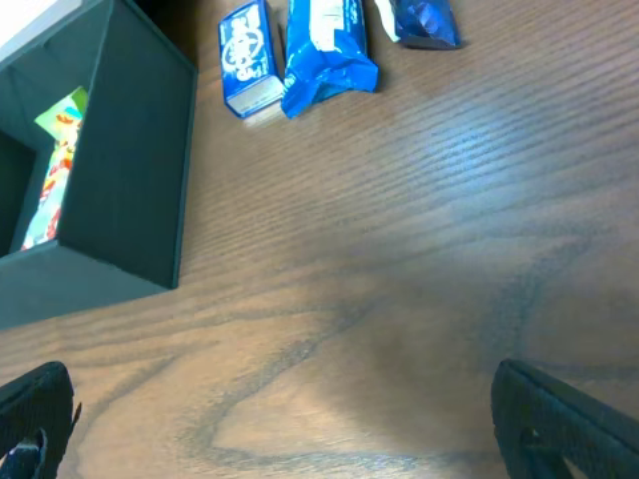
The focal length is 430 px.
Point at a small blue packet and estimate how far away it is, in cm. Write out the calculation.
Position in the image: (330, 68)
Opposite edges: (288, 58), (369, 58)
Apparent size = 369 − 288 = 81 px
Physical size ≈ 4.2 cm
Distance = focal length × physical size ÷ apparent size = 430 × 4.2 ÷ 81 = 22.3 cm
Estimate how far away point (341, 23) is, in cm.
21.7
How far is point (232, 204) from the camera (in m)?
0.259
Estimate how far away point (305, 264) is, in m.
0.217
